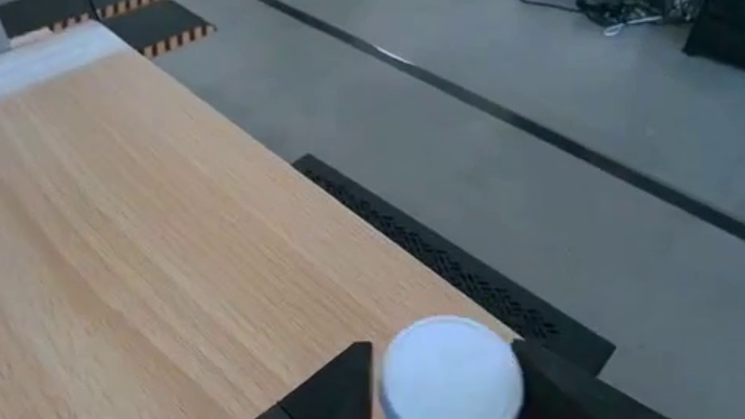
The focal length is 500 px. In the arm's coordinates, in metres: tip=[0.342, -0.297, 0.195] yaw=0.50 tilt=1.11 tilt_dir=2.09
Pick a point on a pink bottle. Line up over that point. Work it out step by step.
Pink bottle: pixel (453, 380)
Going straight down, the gripper lands at: (443, 362)
Offset right in the picture ≈ 0.000 m
Offset up in the picture ≈ -0.012 m
Picture right, in the arm's axes = (cos(yaw), sin(yaw)) = (cos(0.50), sin(0.50)) = (0.878, 0.479)
Picture up, in the arm's axes = (-sin(yaw), cos(yaw)) = (-0.479, 0.878)
Move = offset right × picture right + offset up × picture up = 0.000 × (0.878, 0.479) + (-0.012) × (-0.479, 0.878) = (0.006, -0.011) m
Goal = tip + move = (0.342, -0.297) + (0.006, -0.011) = (0.348, -0.308) m
Distance to move = √(0.006² + (-0.011)²) = 0.013 m
Lined up before moving (within 0.02 m)? 0.013 < 0.02, so yes
